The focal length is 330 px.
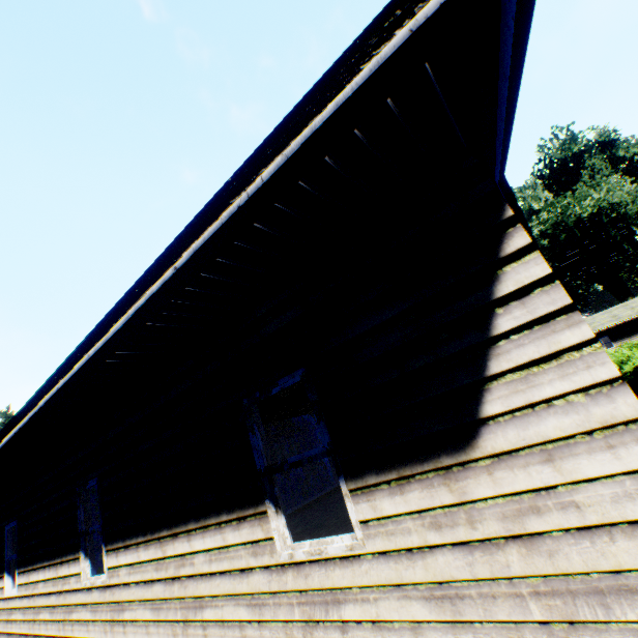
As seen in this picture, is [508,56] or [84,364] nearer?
[508,56]

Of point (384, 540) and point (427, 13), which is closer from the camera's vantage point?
point (427, 13)

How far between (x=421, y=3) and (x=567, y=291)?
2662 inches

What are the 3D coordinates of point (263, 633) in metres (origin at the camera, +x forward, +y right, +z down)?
(3.27, -0.55, 3.10)

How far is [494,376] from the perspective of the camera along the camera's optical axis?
228cm

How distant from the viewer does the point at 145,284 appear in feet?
8.83

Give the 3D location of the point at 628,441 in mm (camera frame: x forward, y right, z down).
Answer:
(1869, 1720, 685)

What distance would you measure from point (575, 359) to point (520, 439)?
0.60 m

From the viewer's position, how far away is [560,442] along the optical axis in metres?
2.04

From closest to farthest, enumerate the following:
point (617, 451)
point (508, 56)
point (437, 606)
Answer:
point (617, 451)
point (508, 56)
point (437, 606)

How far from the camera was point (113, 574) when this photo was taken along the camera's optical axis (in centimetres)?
512

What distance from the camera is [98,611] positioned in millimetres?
5290

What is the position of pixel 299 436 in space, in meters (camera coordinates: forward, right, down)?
(14.02, -0.84, 4.98)

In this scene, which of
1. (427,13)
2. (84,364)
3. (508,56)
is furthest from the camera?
(84,364)

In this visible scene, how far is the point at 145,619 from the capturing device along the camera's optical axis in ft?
14.7

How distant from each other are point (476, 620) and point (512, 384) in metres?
1.58

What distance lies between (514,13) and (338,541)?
3800 millimetres

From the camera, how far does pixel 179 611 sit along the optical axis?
4.07 meters

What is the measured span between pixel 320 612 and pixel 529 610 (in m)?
1.73

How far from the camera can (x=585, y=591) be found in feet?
6.28

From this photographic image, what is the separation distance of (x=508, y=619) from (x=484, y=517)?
591mm

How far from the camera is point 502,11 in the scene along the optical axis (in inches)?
70.9

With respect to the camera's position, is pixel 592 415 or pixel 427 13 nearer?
pixel 427 13
